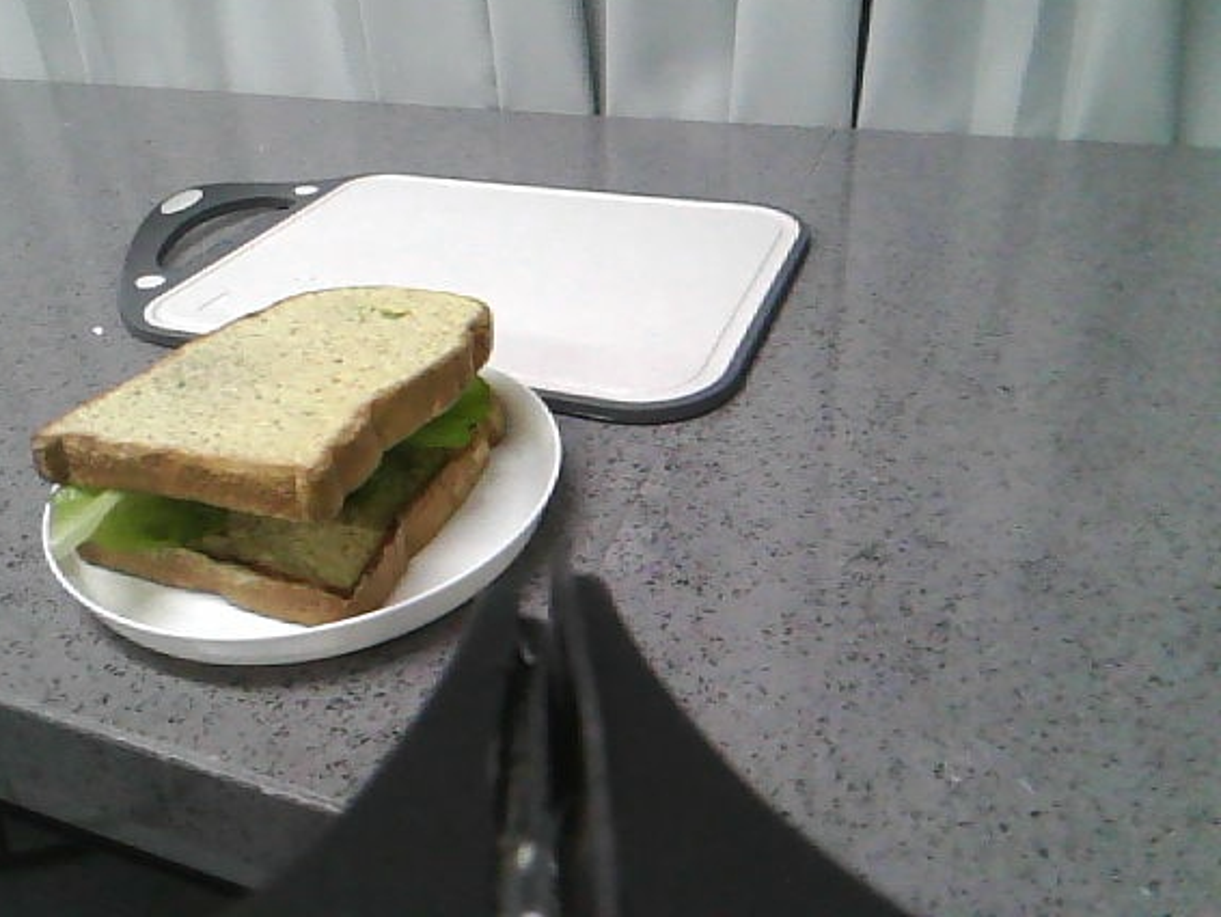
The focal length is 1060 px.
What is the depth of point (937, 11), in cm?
72.2
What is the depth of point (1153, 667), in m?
0.31
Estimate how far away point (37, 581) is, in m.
0.37
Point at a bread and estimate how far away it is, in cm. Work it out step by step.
Location: (275, 411)
Edges: (130, 489), (491, 324)
Size in the image = √((491 - 130)² + (489 - 324)²) = 397 px
Real size ≈ 13.4 cm
Depth = focal length · real size / size in the image = 1060 · 13.4 / 397 = 35.8 cm
